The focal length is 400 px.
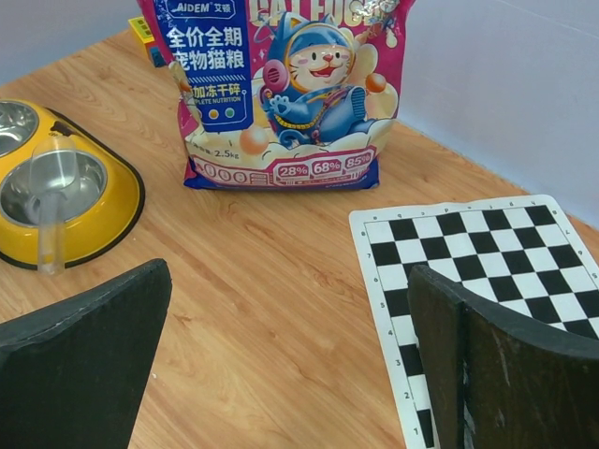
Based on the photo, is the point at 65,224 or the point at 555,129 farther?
the point at 555,129

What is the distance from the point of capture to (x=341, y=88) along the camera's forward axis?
478 millimetres

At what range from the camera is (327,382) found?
459mm

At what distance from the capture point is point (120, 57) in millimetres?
800

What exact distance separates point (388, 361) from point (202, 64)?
407mm

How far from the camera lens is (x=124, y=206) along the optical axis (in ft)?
1.862

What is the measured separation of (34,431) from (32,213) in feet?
1.777

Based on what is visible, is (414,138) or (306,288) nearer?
(306,288)

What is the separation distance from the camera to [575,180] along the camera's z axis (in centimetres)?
59.5

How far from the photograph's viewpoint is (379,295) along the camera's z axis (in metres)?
0.524

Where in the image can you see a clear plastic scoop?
(51,224)

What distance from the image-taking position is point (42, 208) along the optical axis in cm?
50.8

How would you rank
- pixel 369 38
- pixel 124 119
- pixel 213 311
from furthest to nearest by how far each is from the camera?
pixel 124 119
pixel 213 311
pixel 369 38

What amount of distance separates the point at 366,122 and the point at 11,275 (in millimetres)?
500

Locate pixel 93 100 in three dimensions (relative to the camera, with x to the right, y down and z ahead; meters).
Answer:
(-0.372, -0.224, 0.723)

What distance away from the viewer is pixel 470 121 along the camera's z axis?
652 mm

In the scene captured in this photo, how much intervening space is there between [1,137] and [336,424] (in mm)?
625

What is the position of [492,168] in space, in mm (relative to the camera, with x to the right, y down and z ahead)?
(323, -93, 664)
